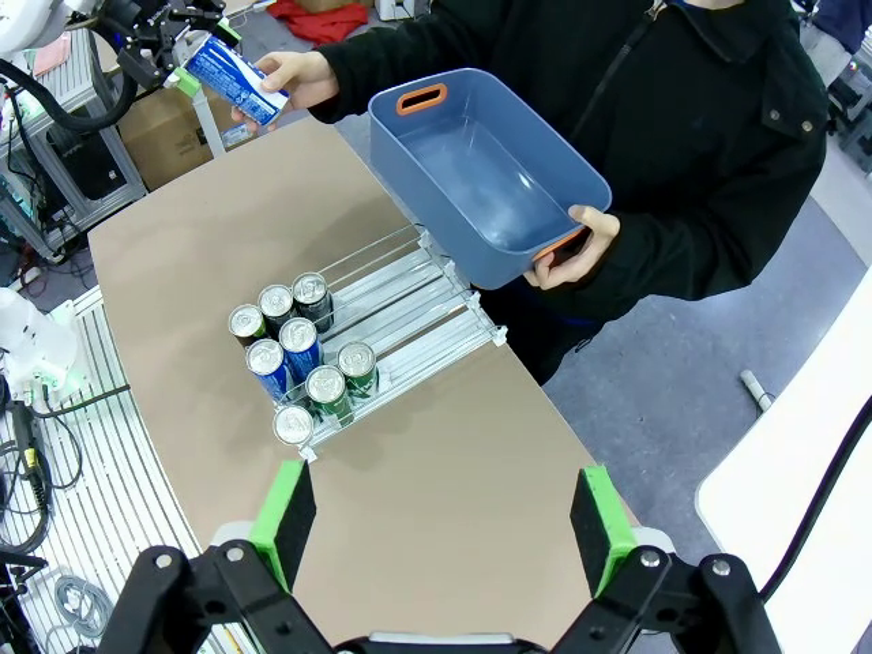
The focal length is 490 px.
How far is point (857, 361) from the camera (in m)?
0.856
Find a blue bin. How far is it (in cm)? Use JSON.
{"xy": [483, 170], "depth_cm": 64.6}
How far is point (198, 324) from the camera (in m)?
0.794
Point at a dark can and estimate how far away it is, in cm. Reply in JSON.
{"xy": [314, 299], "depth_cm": 68.9}
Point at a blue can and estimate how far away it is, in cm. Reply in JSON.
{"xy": [232, 75], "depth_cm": 46.9}
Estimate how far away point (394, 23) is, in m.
2.552
